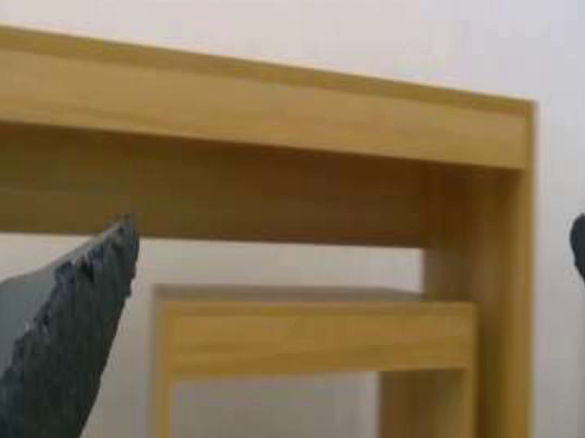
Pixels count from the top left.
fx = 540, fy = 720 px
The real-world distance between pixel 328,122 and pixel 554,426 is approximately 124.7 centimetres.
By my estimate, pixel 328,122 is 83.4 centimetres from the camera.
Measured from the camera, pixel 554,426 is 161.5 centimetres away.
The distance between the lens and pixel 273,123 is 81.0 centimetres.
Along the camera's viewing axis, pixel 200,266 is 138.4 centimetres out.
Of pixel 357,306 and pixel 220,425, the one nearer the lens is pixel 357,306.
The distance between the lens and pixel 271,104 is 81.1 centimetres.
